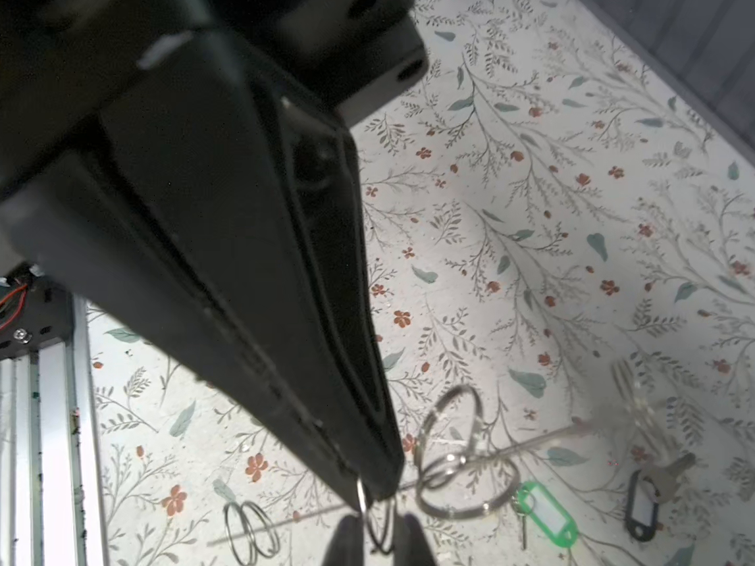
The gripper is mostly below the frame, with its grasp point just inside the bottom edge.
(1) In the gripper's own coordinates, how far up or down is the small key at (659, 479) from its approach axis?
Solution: 190mm down
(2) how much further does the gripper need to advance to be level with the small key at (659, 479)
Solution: about 177mm
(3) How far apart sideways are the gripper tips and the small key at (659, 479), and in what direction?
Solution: 218mm right
